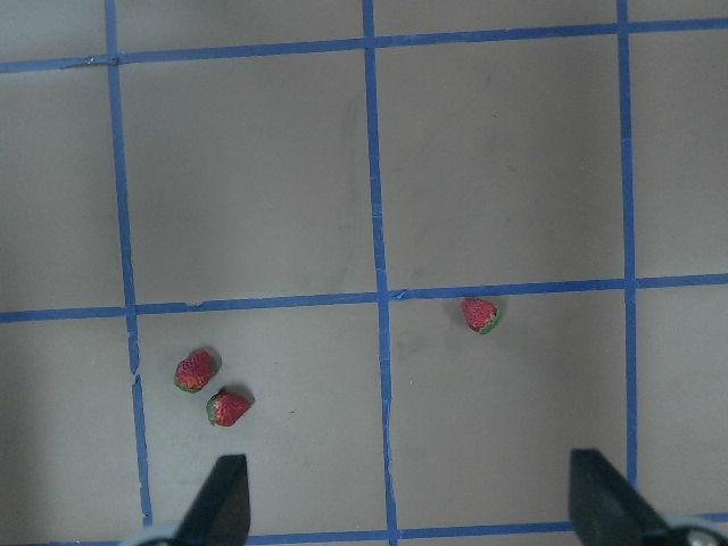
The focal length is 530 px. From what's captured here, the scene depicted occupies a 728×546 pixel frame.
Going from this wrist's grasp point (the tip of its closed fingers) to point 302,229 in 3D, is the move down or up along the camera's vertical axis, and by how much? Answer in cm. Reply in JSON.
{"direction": "up", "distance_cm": 10.0}

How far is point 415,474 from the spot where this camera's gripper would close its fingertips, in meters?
0.370

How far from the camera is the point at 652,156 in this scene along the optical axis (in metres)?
0.479

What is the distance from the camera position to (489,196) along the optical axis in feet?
1.589

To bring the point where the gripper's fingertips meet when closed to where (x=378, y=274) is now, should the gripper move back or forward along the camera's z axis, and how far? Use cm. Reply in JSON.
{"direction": "forward", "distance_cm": 33.0}

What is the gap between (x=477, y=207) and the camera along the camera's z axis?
0.485 meters

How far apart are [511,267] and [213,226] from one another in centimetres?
27.8

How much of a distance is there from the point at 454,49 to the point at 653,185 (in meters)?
0.220

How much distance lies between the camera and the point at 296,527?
50.9 cm

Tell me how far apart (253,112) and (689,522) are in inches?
22.27

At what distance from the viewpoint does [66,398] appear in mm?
501

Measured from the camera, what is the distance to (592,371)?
494 mm

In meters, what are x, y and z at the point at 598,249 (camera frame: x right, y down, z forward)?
(0.215, -0.024, 0.486)

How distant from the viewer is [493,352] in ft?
1.623

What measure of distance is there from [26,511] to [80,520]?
53 millimetres

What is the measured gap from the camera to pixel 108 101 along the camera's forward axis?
48.3cm

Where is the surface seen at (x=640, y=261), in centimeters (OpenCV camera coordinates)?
(25.4, -1.3, 48.6)

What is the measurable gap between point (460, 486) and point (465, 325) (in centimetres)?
15.5

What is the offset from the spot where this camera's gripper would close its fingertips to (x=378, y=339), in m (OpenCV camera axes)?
(0.000, 0.002, 0.335)

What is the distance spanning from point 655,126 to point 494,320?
9.04 inches

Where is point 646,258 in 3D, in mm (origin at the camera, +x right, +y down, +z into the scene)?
(259, -15, 486)

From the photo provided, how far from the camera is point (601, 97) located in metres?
0.476
